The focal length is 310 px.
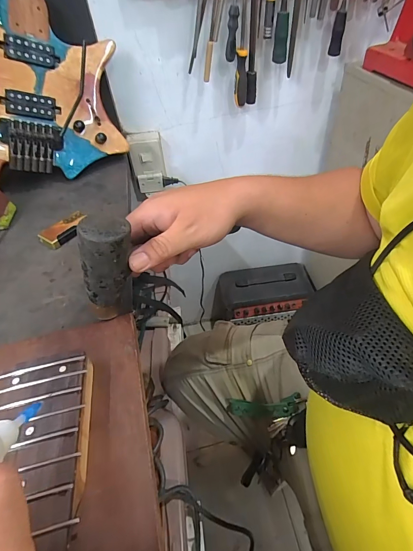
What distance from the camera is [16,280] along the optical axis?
41.3 centimetres

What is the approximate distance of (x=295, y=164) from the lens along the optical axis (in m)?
0.815

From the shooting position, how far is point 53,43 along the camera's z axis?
509mm

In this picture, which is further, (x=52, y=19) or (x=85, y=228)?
(x=52, y=19)

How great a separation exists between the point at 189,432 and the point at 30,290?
0.766 m

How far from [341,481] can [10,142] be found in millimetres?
628

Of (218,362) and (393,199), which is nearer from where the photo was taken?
(393,199)

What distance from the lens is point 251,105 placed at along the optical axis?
68.6 centimetres

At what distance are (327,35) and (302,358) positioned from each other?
2.240ft

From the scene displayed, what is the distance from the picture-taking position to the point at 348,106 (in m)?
0.652

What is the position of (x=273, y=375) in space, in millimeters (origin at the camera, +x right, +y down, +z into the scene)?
(107, 154, 506)

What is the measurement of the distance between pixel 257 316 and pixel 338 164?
0.518 metres

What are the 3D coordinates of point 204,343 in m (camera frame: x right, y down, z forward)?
(-0.001, 0.120, 0.590)

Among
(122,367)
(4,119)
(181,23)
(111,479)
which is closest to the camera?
(111,479)

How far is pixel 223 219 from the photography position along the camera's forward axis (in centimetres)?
30.6

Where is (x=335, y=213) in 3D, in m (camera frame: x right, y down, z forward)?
(0.156, -0.076, 0.362)

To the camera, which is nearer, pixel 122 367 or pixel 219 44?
pixel 122 367

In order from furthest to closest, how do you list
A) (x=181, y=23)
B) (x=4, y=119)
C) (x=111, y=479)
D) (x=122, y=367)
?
(x=181, y=23) > (x=4, y=119) > (x=122, y=367) > (x=111, y=479)

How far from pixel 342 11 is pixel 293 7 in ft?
0.325

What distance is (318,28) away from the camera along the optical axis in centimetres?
58.1

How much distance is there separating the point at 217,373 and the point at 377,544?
1.030ft

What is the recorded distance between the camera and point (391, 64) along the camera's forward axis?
0.517 meters

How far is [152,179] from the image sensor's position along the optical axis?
29.62 inches
